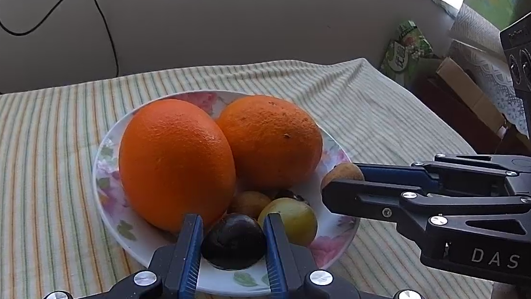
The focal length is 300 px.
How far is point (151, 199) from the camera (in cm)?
14.1
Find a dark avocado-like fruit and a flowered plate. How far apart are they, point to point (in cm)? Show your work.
Dark avocado-like fruit: pixel (234, 244), depth ≈ 10.5 cm
Flowered plate: pixel (138, 238), depth ≈ 14.3 cm
Gap across the image ≈ 5.1 cm
Depth gap = 14.3 - 10.5 = 3.8 cm
Straight-line distance = sqrt(gap across the image^2 + depth gap^2) = sqrt(5.1^2 + 3.8^2) = 6.4 cm
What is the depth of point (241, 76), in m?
0.348
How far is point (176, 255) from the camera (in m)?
0.090
